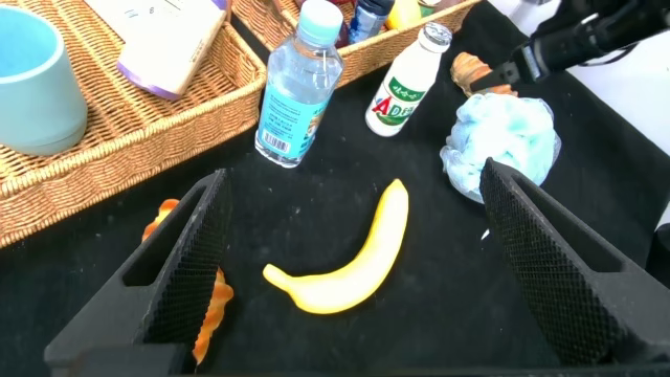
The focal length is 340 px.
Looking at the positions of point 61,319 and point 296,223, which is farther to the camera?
point 296,223

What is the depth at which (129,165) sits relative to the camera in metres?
0.294

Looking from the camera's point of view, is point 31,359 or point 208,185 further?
point 31,359

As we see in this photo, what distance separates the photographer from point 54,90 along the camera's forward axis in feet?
0.833

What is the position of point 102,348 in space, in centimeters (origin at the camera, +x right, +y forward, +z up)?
(-4.2, 6.2, -3.0)

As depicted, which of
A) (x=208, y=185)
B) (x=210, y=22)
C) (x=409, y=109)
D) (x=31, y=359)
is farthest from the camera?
(x=409, y=109)

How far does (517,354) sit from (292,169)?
0.997 ft

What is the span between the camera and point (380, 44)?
1.478 ft

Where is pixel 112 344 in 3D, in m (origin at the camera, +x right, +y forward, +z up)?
(-0.040, 0.062, -0.029)

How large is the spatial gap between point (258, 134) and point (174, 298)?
0.299 metres

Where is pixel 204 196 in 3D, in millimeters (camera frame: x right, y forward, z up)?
(-38, 103, -3)

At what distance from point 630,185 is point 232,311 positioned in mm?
631

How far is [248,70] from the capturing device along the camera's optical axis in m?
0.359

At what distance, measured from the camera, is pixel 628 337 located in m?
0.064

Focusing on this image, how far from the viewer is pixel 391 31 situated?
1.487 feet

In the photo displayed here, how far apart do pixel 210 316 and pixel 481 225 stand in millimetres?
324

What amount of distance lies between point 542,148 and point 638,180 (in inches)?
13.19

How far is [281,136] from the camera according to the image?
33.6 cm

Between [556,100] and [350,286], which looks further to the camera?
[556,100]

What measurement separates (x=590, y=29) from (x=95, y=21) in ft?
1.865

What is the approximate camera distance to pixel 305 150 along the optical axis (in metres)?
0.364

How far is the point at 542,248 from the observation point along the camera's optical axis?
89mm

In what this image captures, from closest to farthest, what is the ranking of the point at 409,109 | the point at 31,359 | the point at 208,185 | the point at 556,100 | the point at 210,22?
the point at 208,185 < the point at 31,359 < the point at 210,22 < the point at 409,109 < the point at 556,100
